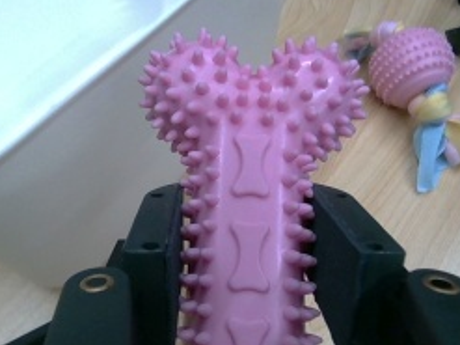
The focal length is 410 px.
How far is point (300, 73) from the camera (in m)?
0.087
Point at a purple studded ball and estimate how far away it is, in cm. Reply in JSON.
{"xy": [412, 62], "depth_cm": 27.9}
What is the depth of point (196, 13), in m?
0.170
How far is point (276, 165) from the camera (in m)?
0.083
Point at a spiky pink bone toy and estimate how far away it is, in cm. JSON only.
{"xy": [250, 124], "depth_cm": 8.5}
